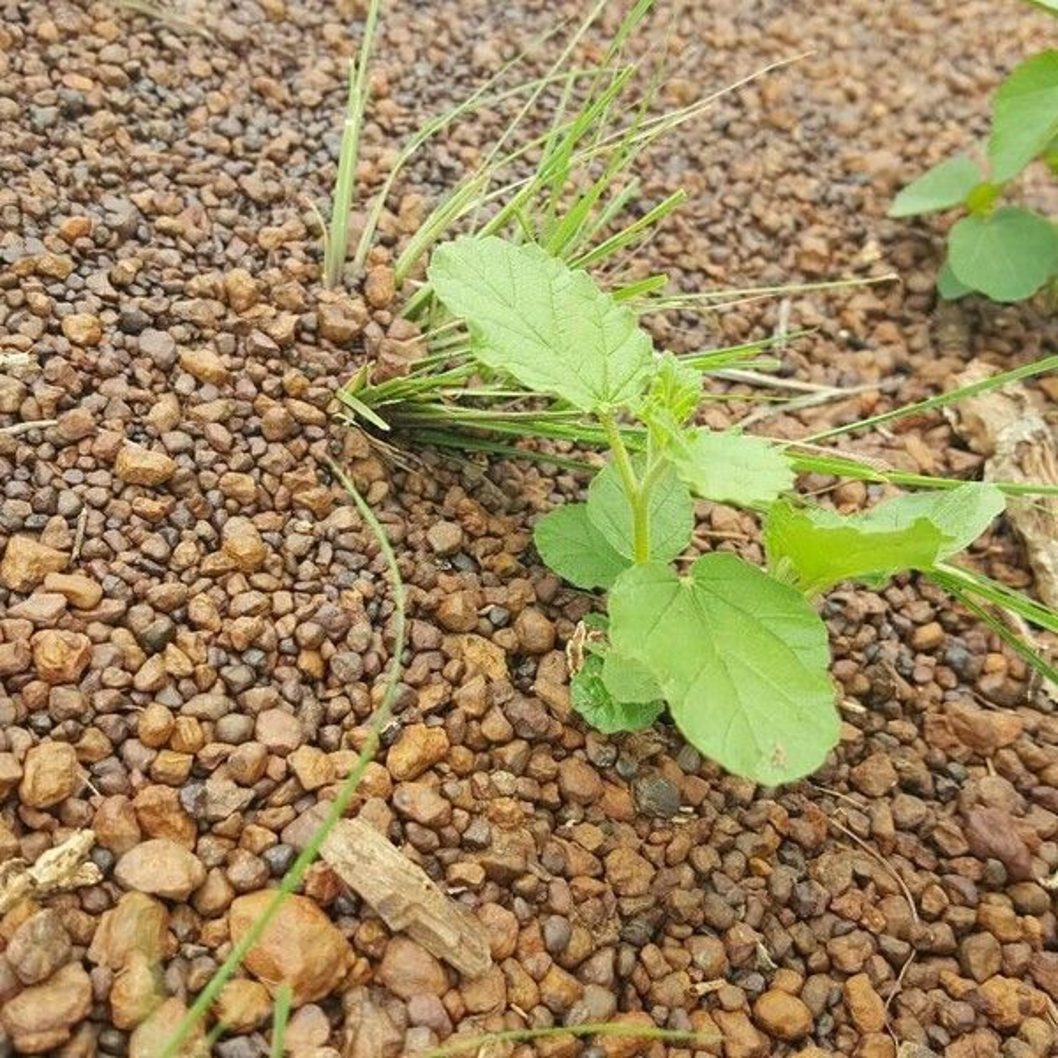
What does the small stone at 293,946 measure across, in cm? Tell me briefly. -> The small stone at 293,946 measures 1.3 centimetres across.
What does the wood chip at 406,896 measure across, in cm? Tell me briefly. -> The wood chip at 406,896 measures 0.9 centimetres across.
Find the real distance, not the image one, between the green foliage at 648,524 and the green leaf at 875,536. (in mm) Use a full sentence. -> Measured in 3D, the distance from the green foliage at 648,524 to the green leaf at 875,536 is 39 millimetres.
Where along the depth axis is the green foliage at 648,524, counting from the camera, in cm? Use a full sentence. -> The estimated depth of the green foliage at 648,524 from the camera is 28.6 centimetres.
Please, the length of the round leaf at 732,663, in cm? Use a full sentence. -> Taking its longest dimension, the round leaf at 732,663 measures about 3.9 centimetres.
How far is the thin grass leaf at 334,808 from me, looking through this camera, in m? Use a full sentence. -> The thin grass leaf at 334,808 sits 0.239 metres from the camera.
